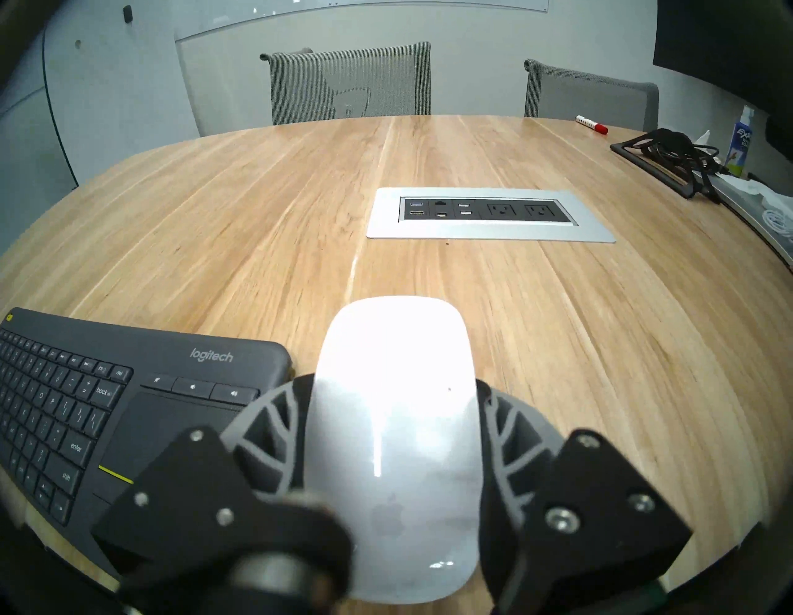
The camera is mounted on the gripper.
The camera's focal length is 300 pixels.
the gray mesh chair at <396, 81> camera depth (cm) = 77.4
